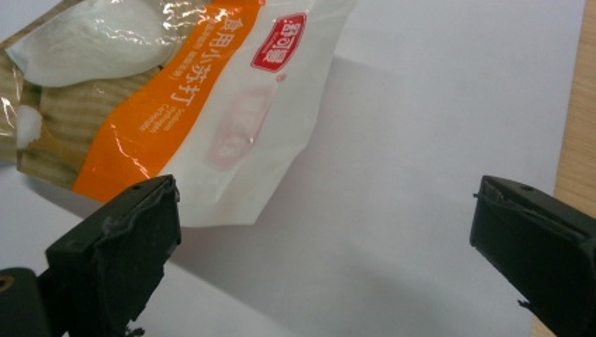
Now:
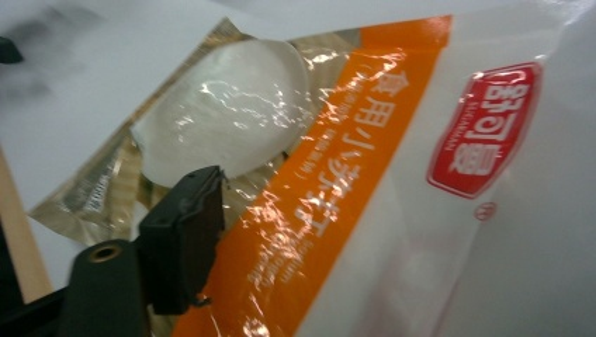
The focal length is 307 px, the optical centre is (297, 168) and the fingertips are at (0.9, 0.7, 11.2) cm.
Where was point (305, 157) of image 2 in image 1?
[176, 67]
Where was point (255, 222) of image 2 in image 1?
[140, 103]
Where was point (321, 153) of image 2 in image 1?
[187, 65]
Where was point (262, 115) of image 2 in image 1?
[139, 43]
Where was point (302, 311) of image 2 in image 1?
[182, 138]
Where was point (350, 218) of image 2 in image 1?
[206, 91]
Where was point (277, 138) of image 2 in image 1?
[154, 57]
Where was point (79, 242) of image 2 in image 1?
out of view
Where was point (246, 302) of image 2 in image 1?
[138, 144]
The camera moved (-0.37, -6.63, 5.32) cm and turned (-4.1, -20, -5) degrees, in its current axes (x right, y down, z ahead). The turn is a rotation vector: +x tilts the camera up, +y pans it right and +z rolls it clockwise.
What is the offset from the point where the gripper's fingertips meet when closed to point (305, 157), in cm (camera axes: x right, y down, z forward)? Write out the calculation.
Same point in image 1: (176, 67)
Lens distortion: small
Corrected for the turn = (176, 67) rotated by (4.1, 20, 5) degrees = (297, 44)
Shift in y = 44 - 157 = -113 px
Pixels from centre = 44 - 168 = -124 px
Depth = (focal length × move down - pixels from centre × move ahead) / shift = (307 × (-6.63) - (-124) × 5.32) / (-113) = (-2035.41 - (-659.68)) / (-113) = -1375.73 / (-113) = 12.2 cm
Right of the camera = (x - centre x) × depth / focal length = (305 - 297) × 12.2 / 307 = 0.3 cm
Down from the camera = (y - centre y) × depth / focal length = (157 - 168) × 12.2 / 307 = -0.4 cm
Offset = (right, down, depth) - fingertips = (0.3, -0.4, 12.2) - (0.9, 0.7, 11.2) = (-0.6, -1.1, 1.0) cm
Would the fingertips close on that exact spot? maybe
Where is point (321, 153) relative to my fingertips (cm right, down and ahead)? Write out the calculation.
Same point in image 1: (187, 65)
Lens distortion: small
Corrected for the turn = (187, 65) rotated by (4.1, 20, 5) degrees = (307, 42)
Shift in y = 42 - 153 = -111 px
Pixels from centre = 42 - 168 = -126 px
Depth = (focal length × move down - pixels from centre × move ahead) / shift = (307 × (-6.63) - (-126) × 5.32) / (-111) = (-2035.41 - (-670.32)) / (-111) = -1365.09 / (-111) = 12.3 cm
Right of the camera = (x - centre x) × depth / focal length = (321 - 297) × 12.3 / 307 = 1.0 cm
Down from the camera = (y - centre y) × depth / focal length = (153 - 168) × 12.3 / 307 = -0.6 cm
Offset = (right, down, depth) - fingertips = (1.0, -0.6, 12.3) - (0.9, 0.7, 11.2) = (0.1, -1.3, 1.1) cm
Would the fingertips close on that exact spot? maybe
